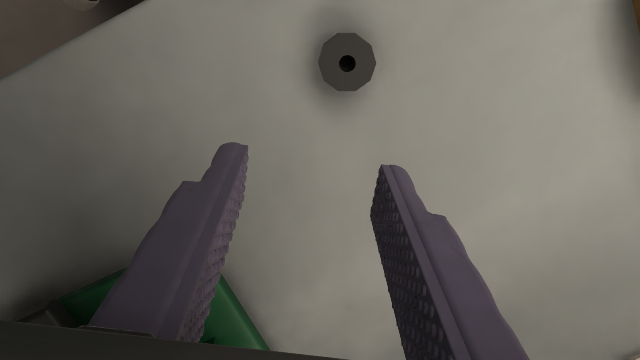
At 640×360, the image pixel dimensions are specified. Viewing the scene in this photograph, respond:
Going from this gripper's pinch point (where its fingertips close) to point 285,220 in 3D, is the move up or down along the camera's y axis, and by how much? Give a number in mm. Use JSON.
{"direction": "down", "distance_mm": 24}

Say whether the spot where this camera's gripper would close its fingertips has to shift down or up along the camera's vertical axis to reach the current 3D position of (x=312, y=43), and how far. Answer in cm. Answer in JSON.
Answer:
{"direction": "up", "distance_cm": 7.4}

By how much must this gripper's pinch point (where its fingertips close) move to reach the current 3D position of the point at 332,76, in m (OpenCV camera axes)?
(0.010, -0.054, 0.057)

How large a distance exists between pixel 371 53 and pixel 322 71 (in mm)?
27

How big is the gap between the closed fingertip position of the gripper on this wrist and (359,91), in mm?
95

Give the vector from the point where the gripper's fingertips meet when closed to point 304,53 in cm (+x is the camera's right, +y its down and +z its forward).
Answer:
(-0.5, -6.9, 6.8)

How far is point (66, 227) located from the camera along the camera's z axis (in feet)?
1.03

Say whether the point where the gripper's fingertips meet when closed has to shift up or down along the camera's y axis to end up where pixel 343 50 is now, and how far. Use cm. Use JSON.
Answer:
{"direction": "up", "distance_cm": 6.7}

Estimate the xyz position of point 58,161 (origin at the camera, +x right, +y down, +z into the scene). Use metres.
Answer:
(-0.153, -0.011, 0.297)

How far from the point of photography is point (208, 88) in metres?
0.28

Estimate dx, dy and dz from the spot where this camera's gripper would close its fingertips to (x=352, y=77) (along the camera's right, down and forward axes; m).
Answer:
(0.021, -0.054, 0.057)

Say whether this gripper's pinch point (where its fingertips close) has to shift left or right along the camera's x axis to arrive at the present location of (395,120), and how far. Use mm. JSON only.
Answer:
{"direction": "right", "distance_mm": 47}

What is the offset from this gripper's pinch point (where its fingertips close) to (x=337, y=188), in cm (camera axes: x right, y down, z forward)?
(1.4, 0.4, 9.7)

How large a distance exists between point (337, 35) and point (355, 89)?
2.9 centimetres

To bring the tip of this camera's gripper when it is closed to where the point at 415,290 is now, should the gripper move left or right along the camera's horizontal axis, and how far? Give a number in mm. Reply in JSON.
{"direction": "right", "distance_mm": 28}

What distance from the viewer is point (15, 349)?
7.0 cm

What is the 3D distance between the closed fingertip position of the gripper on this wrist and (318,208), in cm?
10.3

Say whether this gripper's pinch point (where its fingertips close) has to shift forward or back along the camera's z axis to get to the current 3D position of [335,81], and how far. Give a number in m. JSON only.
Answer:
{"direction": "forward", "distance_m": 0.058}

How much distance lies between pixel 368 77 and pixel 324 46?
0.03 meters

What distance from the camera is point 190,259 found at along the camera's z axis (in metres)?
0.12
